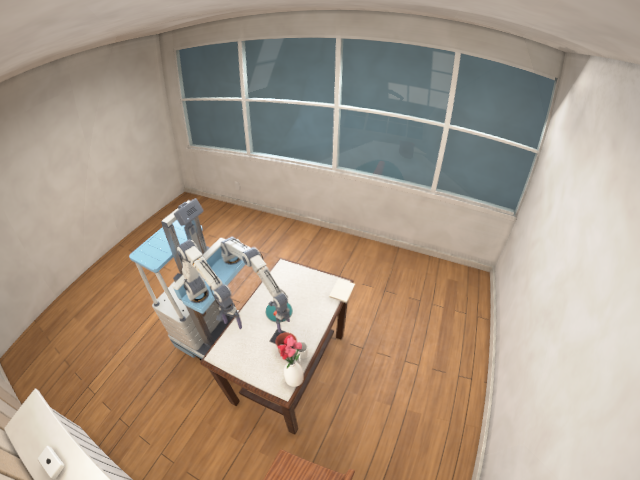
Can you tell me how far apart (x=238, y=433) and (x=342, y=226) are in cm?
267.3

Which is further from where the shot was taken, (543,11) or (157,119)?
(157,119)

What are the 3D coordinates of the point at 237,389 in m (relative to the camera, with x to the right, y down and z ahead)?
(-0.677, 1.227, 2.200)

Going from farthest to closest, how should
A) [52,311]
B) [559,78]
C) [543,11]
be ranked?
1. [52,311]
2. [559,78]
3. [543,11]

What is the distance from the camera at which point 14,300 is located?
7.064 feet

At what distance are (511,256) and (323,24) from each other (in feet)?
9.928

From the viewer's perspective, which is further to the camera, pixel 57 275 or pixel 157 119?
pixel 157 119

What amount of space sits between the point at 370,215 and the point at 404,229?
0.443 metres

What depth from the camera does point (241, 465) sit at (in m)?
1.701

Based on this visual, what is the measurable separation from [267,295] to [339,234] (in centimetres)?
192.6

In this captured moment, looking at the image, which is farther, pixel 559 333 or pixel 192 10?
pixel 192 10

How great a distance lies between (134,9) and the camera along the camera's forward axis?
1.016 metres

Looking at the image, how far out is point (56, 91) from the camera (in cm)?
212.4

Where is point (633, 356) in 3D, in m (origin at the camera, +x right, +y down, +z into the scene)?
(1.247, 0.463, 0.659)

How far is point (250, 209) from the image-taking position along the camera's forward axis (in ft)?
13.977

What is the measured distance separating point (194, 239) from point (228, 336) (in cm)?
64.2

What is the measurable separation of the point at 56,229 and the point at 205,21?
3017 mm

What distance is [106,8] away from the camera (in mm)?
793

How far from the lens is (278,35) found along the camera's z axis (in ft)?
8.723

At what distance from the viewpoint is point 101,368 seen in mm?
2170

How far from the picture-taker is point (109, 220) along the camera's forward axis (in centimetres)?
341.0

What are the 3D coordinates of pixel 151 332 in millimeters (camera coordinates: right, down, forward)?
(-1671, 917, 2568)

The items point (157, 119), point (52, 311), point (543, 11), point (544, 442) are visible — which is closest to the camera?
point (543, 11)
